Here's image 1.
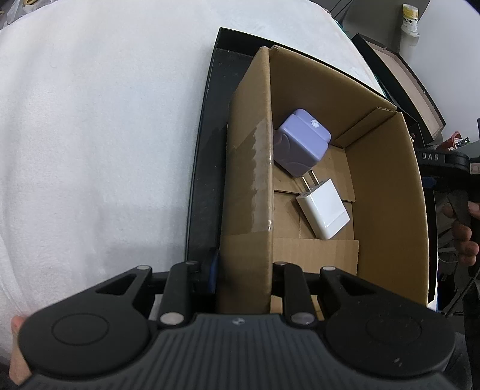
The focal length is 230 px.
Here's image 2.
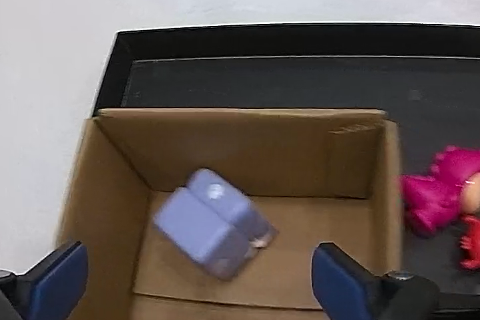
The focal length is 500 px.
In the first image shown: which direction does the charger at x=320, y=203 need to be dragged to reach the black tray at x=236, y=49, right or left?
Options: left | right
left
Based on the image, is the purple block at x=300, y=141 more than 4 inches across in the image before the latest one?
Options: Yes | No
No
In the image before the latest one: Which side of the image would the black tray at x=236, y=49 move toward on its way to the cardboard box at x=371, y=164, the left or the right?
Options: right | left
right
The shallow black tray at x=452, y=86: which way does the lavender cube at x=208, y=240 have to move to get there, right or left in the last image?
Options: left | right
right
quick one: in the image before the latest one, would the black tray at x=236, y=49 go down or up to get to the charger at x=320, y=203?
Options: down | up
down
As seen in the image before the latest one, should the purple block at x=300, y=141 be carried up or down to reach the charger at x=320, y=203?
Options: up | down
down
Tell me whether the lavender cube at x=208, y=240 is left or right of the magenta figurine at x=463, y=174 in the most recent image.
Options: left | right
left
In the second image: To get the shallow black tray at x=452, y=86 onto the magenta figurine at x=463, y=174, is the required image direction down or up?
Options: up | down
down
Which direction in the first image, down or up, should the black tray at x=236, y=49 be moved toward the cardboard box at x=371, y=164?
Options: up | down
down
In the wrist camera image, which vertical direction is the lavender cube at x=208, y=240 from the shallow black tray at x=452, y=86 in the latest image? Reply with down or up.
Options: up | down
down
